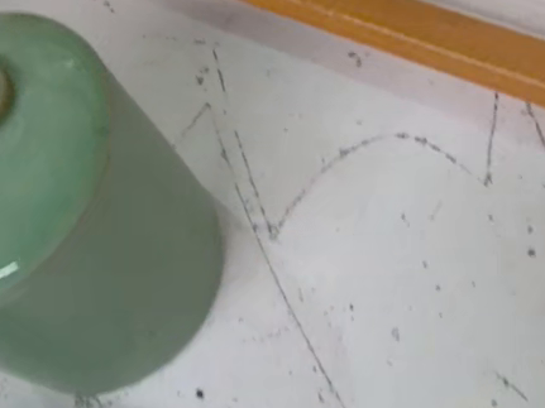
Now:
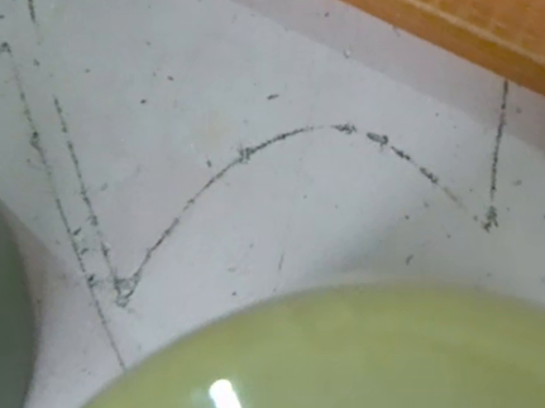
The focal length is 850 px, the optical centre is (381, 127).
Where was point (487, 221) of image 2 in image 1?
[485, 180]
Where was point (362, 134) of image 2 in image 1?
[411, 138]
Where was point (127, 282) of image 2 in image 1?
[275, 226]
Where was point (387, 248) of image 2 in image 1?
[427, 198]
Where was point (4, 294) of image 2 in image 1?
[209, 223]
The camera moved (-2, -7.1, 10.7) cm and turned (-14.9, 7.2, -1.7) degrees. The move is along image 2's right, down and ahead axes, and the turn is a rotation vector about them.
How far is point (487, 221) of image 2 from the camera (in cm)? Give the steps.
Same point in image 1: (485, 180)
Lens distortion: small, but non-square pixels can throw off triangulation
Depth ~ 16.2 cm
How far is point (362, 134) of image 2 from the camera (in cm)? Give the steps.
Same point in image 1: (411, 138)
Lens distortion: small
Corrected for the turn = (411, 138) rotated by (14.9, -7.2, 1.7) degrees = (306, -89)
Parallax in y = -89 - 134 = -223 px
Pixels from centre = -89 - 127 = -216 px
Depth = (focal length * move down - pixels from centre * move ahead) / parallax = (850 * (-7.1) - (-216) * 10.7) / (-223) = (-6035 - (-2311.2)) / (-223) = -3723.8 / (-223) = 16.7 cm
